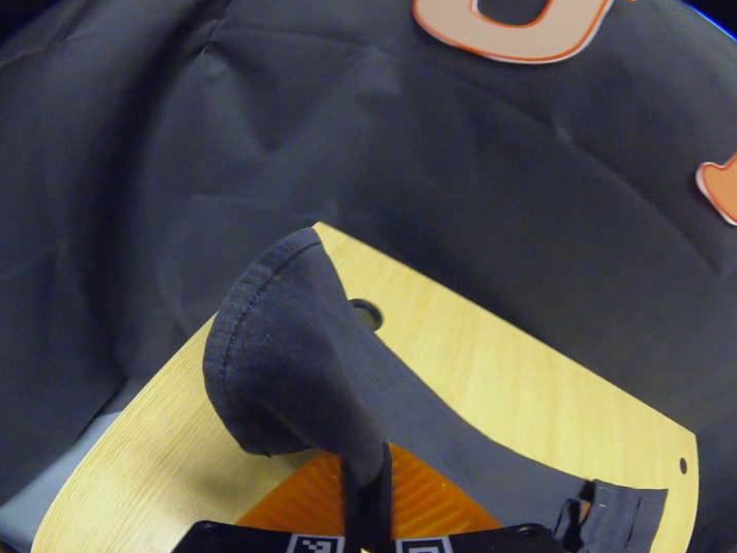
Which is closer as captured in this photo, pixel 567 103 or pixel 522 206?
pixel 567 103

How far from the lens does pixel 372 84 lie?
32.8 cm

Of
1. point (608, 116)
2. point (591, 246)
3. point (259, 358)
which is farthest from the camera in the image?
point (591, 246)

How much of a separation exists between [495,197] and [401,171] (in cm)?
12.4

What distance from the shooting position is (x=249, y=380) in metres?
0.116

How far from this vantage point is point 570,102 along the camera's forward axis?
0.900 ft

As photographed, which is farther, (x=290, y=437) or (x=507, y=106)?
(x=507, y=106)

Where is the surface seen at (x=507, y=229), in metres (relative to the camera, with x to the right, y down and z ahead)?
(0.180, -0.073, 0.402)

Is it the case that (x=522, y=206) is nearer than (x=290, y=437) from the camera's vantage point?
No

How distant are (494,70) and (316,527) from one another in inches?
17.32

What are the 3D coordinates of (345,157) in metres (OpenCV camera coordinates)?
(-0.029, -0.170, 0.392)

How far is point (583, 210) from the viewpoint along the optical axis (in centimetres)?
34.5

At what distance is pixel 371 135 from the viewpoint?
37.3 centimetres

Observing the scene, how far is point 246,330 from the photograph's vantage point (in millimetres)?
119

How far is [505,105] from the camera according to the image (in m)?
0.310

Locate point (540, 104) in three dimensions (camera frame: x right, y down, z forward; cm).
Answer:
(19.2, -22.9, 29.2)

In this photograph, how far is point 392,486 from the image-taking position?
0.318 ft

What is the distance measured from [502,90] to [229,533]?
444 millimetres

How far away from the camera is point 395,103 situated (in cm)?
34.2

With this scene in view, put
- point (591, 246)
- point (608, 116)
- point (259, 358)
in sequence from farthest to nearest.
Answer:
1. point (591, 246)
2. point (608, 116)
3. point (259, 358)

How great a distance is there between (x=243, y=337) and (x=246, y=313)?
0.035ft

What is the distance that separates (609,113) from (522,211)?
192 millimetres

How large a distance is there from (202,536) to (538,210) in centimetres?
44.4
